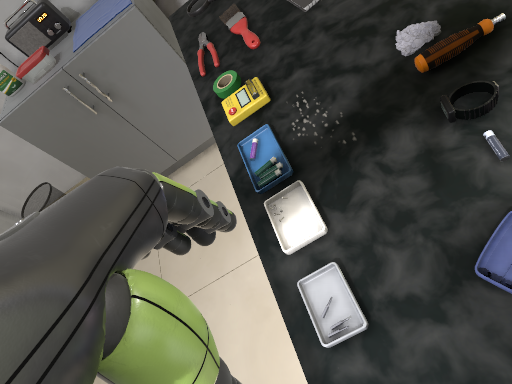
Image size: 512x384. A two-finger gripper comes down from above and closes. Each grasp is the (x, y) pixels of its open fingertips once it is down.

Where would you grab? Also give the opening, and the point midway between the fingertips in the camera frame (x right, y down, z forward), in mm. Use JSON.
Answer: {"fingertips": [[244, 172], [286, 144]], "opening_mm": 90, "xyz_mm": [16, -58, 627]}

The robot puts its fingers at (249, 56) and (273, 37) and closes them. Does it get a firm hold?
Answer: No

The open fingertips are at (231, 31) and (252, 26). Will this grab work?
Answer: No

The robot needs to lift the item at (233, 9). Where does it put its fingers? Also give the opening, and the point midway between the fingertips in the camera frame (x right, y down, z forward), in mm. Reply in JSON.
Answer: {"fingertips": [[227, 37], [253, 16]], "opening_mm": 81, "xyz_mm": [-38, -407, 884]}

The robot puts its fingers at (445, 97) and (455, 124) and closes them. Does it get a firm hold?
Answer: Yes

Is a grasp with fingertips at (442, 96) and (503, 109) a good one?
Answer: Yes

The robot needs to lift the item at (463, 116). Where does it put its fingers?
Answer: [[437, 117], [508, 97]]

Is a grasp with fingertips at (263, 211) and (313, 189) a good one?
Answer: Yes

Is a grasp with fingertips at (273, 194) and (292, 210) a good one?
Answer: Yes

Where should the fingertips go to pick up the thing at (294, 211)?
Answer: [[271, 233], [321, 202]]

